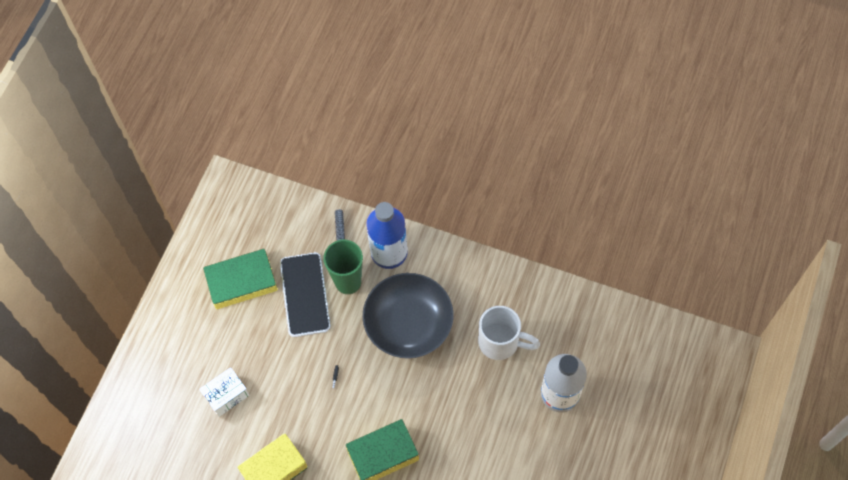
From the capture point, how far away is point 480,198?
2.851m

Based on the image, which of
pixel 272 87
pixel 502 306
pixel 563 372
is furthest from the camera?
pixel 272 87

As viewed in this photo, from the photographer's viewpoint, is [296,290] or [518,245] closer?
[296,290]

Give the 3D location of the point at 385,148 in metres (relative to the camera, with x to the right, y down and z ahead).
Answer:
(-0.092, -0.220, 2.910)

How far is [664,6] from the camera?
3.059 metres

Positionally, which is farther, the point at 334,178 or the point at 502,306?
the point at 334,178

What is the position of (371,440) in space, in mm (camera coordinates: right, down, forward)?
(-85, 323, 1954)

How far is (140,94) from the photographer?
2.986 m

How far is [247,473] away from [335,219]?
18.70 inches

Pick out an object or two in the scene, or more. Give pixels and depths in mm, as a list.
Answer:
- bowl (407,315): 2079 mm

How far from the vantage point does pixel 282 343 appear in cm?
206.7

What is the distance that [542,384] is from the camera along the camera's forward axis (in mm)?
1991

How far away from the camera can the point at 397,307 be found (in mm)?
2085

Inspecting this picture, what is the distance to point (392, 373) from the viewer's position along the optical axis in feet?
6.697

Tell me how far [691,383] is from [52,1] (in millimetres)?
1205

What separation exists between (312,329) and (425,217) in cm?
81.7

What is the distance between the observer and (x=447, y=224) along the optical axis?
2.825 m

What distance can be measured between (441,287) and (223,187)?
0.449 meters
